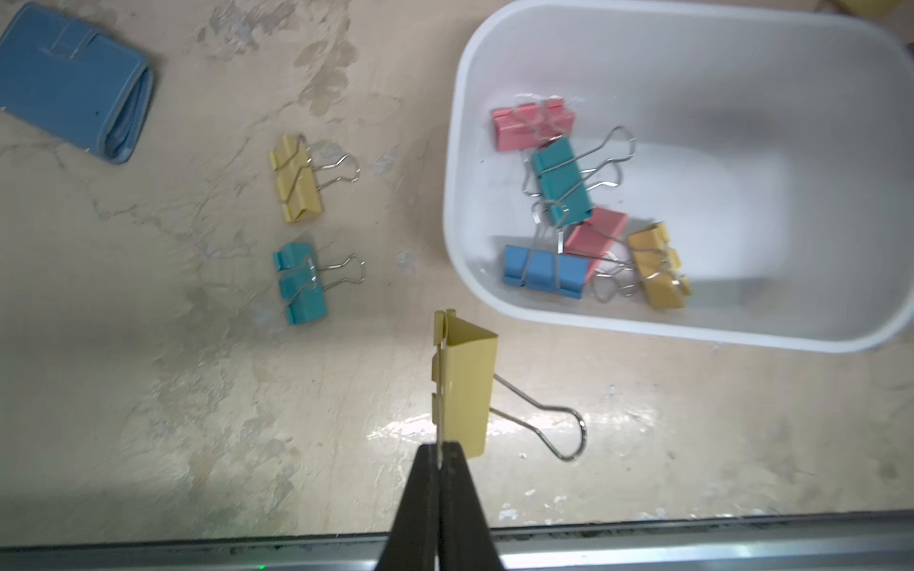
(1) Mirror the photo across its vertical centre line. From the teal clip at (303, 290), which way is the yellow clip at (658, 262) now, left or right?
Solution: left
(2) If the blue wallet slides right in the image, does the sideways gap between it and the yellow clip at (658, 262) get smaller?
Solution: yes
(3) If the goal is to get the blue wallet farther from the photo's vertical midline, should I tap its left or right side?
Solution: right
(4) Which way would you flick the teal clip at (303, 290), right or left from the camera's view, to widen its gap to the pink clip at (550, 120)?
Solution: left
